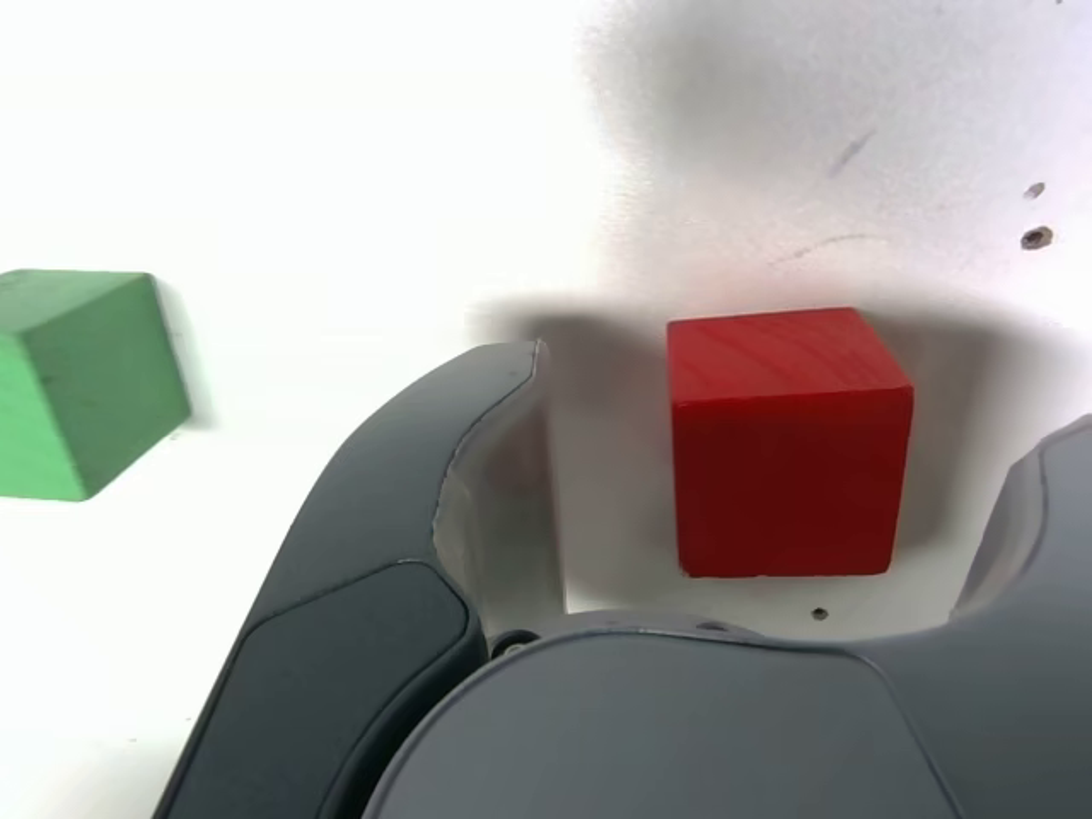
**Question:** Give me the width of the red cube, please. (in centimetres)
**Answer:** 4 centimeters

**Question:** Looking at this photo, what's the depth of the red cube, in centimetres?
**Answer:** 11 centimeters

